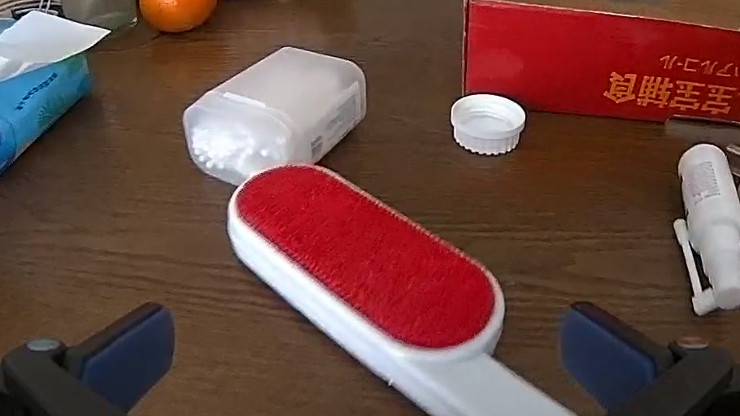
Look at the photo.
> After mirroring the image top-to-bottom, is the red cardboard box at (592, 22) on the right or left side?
right
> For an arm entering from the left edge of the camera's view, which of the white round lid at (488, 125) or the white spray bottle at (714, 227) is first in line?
the white round lid
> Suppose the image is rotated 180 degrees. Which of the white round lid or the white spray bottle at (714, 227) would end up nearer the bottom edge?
the white round lid
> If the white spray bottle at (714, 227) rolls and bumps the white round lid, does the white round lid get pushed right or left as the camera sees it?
left
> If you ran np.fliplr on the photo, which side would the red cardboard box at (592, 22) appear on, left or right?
left
